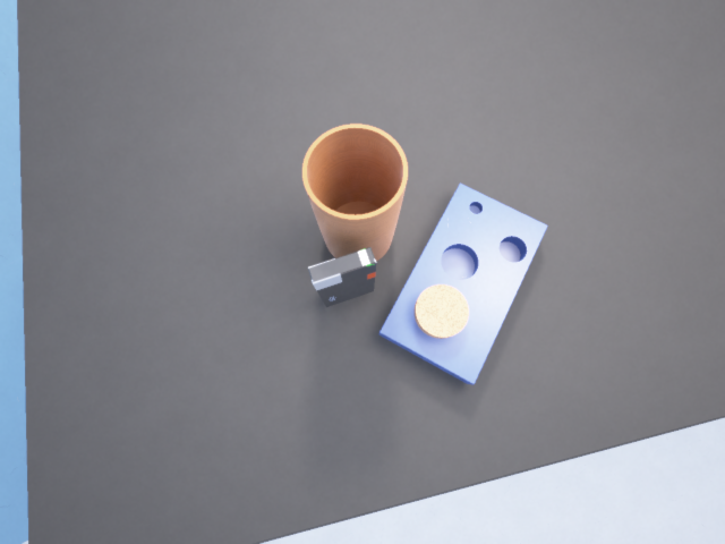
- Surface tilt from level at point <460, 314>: 0°
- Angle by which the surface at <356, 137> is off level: 90°
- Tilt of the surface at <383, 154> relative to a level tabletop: 90°
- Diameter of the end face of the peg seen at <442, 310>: 3.9 cm
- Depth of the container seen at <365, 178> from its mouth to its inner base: 10.1 cm
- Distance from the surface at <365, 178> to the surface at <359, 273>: 8.6 cm
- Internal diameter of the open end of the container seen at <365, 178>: 5.7 cm
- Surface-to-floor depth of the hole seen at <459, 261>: 1.2 cm
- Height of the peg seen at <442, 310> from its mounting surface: 1.1 cm
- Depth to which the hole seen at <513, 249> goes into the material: 1.4 cm
